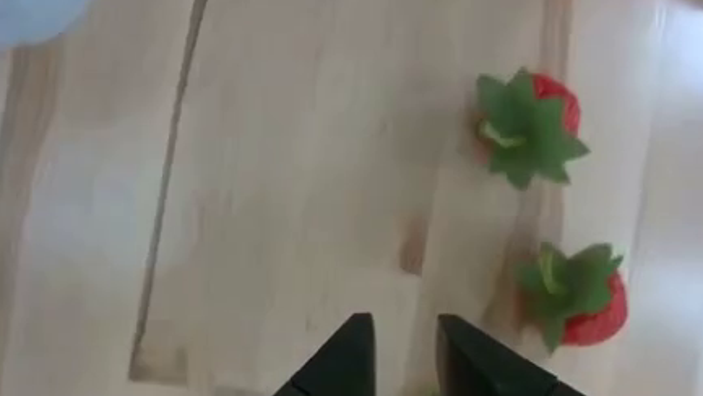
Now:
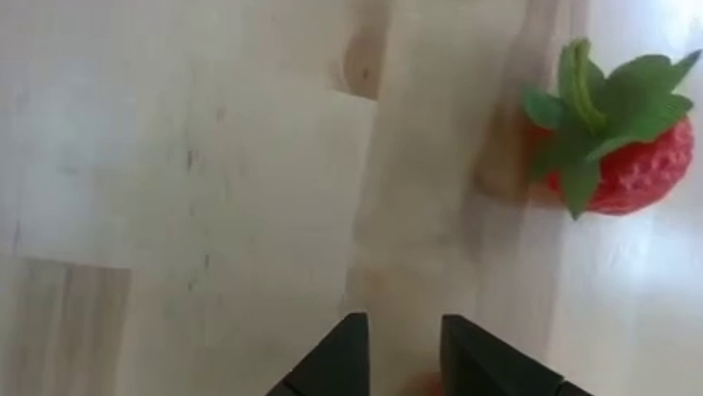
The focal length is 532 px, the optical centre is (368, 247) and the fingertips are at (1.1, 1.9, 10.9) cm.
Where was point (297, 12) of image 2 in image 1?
[370, 227]
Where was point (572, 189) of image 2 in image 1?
[549, 331]
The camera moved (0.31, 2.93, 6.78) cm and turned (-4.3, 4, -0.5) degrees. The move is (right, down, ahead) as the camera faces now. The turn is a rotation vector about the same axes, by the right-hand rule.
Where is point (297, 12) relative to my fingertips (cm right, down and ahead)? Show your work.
In image 1: (370, 227)
Lens distortion: small
Corrected for the turn = (370, 227) rotated by (4.3, -4, 0.5) degrees = (333, 187)
Disparity in y = 187 - 12 = 175 px
Pixels from centre = 187 - 247 = -60 px
Depth = (focal length × move down - pixels from centre × move ahead) / disparity = (532 × 2.93 - (-60) × 6.78) / 175 = (1558.76 - (-406.8)) / 175 = 1965.56 / 175 = 11.2 cm
Right of the camera = (x - centre x) × depth / focal length = (297 - 368) × 11.2 / 532 = -1.5 cm
Down from the camera = (y - centre y) × depth / focal length = (12 - 247) × 11.2 / 532 = -4.9 cm
Offset = (right, down, depth) - fingertips = (-1.5, -4.9, 11.2) - (1.1, 1.9, 10.9) = (-2.6, -6.8, 0.3) cm
Between the fingers? no
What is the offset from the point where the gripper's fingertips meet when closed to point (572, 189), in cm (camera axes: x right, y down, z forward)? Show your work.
In image 1: (549, 331)
Lens distortion: small
Corrected for the turn = (549, 331) rotated by (4.3, -4, 0.5) degrees = (506, 291)
Disparity in y = 291 - 189 = 102 px
Pixels from centre = 291 - 247 = 44 px
Depth = (focal length × move down - pixels from centre × move ahead) / disparity = (532 × 2.93 - 44 × 6.78) / 102 = (1558.76 - 298.32) / 102 = 1260.44 / 102 = 12.4 cm
Right of the camera = (x - centre x) × depth / focal length = (572 - 368) × 12.4 / 532 = 4.8 cm
Down from the camera = (y - centre y) × depth / focal length = (189 - 247) × 12.4 / 532 = -1.4 cm
Offset = (right, down, depth) - fingertips = (4.8, -1.4, 12.4) - (1.1, 1.9, 10.9) = (3.7, -3.3, 1.5) cm
Between the fingers? no
